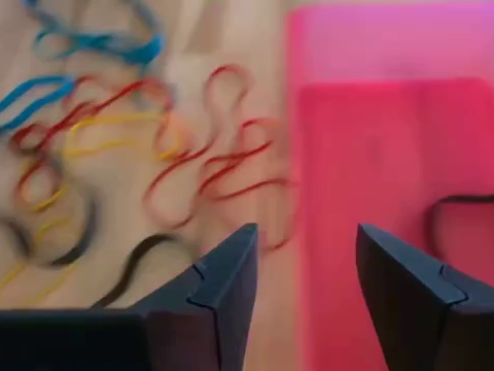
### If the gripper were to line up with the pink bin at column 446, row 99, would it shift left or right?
right

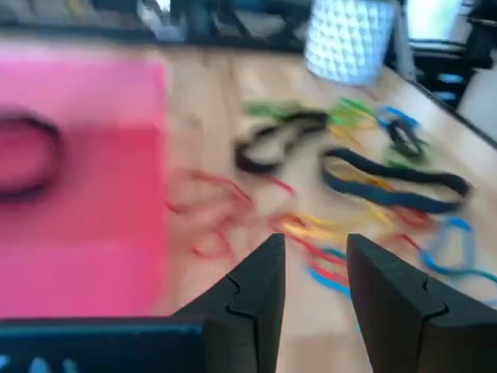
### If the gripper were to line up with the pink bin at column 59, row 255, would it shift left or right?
left

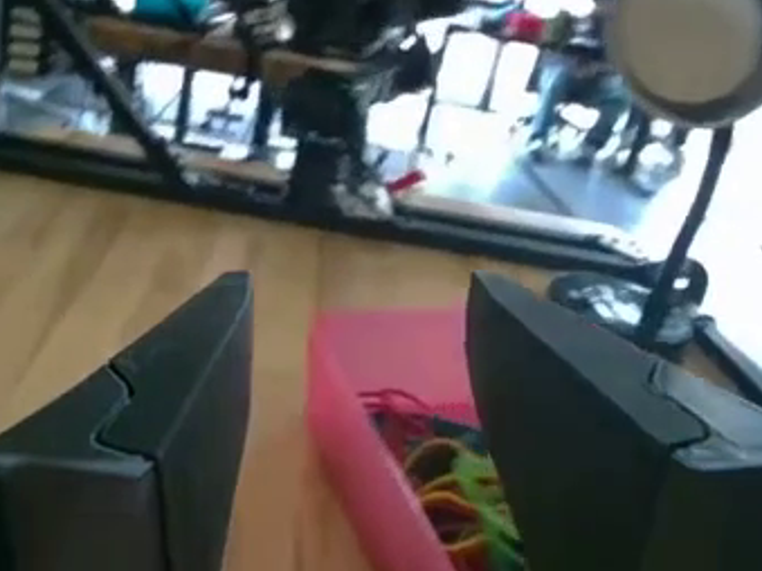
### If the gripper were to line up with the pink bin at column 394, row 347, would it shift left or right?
right

